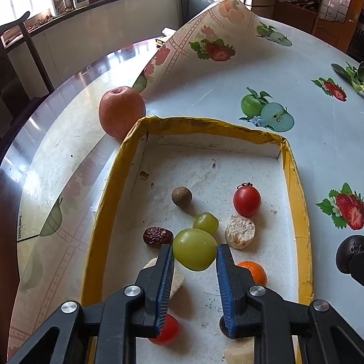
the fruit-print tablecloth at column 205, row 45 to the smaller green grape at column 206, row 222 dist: 36 cm
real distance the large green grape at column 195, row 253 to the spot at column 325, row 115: 35 cm
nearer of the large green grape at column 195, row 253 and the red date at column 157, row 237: The large green grape
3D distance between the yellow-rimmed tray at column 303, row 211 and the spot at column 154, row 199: 16 cm
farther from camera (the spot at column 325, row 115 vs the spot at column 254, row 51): The spot at column 254, row 51
